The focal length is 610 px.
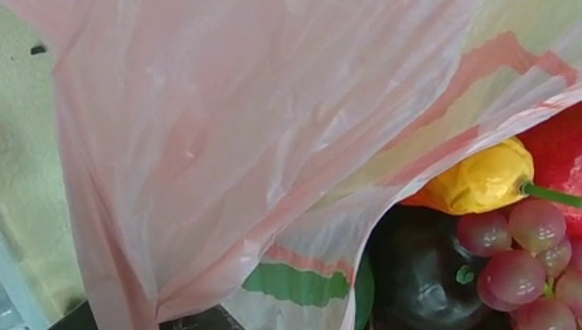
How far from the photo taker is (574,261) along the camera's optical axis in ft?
0.799

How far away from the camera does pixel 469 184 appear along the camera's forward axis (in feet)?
0.680

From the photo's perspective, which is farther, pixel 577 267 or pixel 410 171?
pixel 577 267

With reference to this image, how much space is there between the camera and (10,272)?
209 mm

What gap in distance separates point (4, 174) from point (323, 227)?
0.117m

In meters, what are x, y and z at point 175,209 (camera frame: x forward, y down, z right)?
(0.118, 0.009, -0.023)

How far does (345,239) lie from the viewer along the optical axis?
165 mm

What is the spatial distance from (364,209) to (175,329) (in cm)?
8.7

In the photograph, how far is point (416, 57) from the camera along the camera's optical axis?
0.539 feet

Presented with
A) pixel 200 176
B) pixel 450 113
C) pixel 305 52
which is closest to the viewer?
pixel 200 176

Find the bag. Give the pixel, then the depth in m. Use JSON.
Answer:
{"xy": [154, 274], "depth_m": 0.112}

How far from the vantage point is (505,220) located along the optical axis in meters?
0.228

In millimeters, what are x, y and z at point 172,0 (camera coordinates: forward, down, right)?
(143, -40, -29)

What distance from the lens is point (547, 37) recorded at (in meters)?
0.188

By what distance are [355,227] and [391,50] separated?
0.155 feet

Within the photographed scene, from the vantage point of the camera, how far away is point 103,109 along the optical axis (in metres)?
0.127

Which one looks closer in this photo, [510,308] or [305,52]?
[305,52]

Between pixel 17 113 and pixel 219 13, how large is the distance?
9.3 cm
